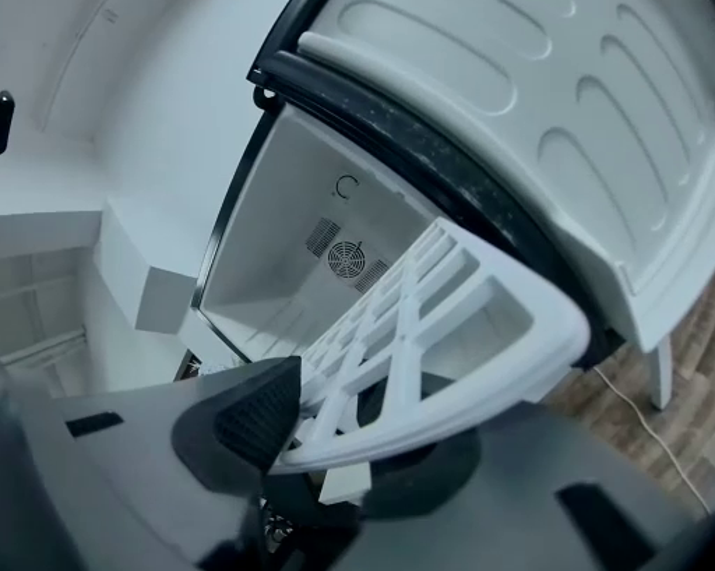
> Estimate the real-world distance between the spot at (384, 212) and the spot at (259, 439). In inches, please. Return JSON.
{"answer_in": 14.7}
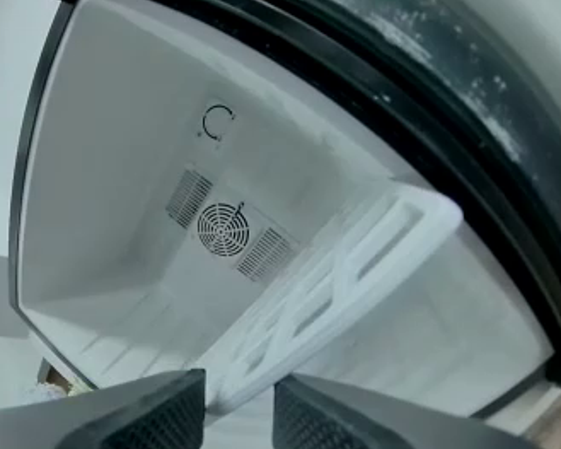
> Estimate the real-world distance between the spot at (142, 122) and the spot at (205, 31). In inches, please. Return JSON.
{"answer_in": 6.9}
